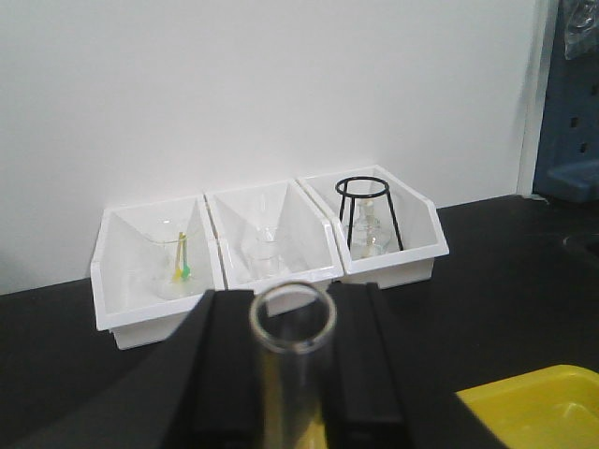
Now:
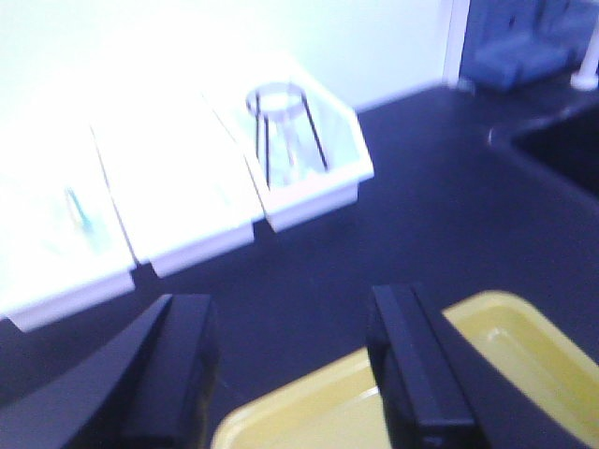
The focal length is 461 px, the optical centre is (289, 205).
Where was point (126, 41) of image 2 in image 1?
[245, 129]
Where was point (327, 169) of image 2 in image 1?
[402, 250]
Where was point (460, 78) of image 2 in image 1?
[534, 191]
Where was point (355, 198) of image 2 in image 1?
[429, 275]
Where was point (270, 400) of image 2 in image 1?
hidden
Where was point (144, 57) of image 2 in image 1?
[256, 143]
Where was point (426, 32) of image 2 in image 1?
[500, 147]
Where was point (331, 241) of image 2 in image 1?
[405, 312]
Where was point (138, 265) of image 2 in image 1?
hidden
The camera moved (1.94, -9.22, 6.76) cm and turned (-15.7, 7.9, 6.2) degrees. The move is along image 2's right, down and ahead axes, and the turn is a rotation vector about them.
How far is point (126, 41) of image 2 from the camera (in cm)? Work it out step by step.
Same point in image 1: (245, 129)
Lens distortion: small
Corrected for the turn = (245, 129) rotated by (15.7, -7.9, -6.2) degrees = (156, -5)
Parallax in y = -5 - 41 = -46 px
Pixels from centre = -5 - 205 = -210 px
Depth = (focal length * move down - pixels from centre * move ahead) / parallax = (461 * (-9.22) - (-210) * 6.76) / (-46) = (-4250.42 - (-1419.6)) / (-46) = -2830.82 / (-46) = 61.5 cm
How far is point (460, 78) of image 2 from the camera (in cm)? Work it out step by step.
Same point in image 1: (534, 191)
Lens distortion: small
Corrected for the turn = (534, 191) rotated by (15.7, -7.9, -6.2) degrees = (458, 42)
Parallax in y = 42 - 78 = -36 px
Pixels from centre = 42 - 205 = -163 px
Depth = (focal length * move down - pixels from centre * move ahead) / parallax = (461 * (-9.22) - (-163) * 6.76) / (-36) = (-4250.42 - (-1101.88)) / (-36) = -3148.54 / (-36) = 87.5 cm
